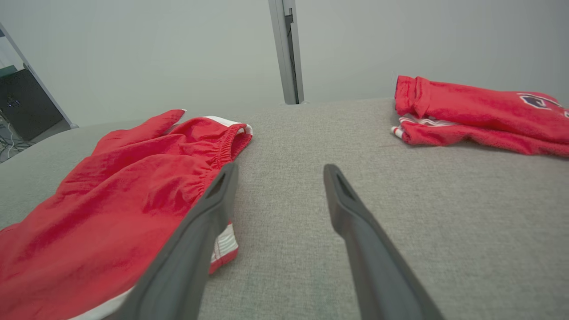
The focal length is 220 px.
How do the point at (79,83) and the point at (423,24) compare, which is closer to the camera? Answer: the point at (423,24)
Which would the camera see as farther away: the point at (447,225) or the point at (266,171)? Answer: the point at (266,171)
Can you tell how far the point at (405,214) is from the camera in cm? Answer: 17.6 cm
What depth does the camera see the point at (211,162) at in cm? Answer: 23.7 cm
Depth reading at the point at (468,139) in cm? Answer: 24.1 cm
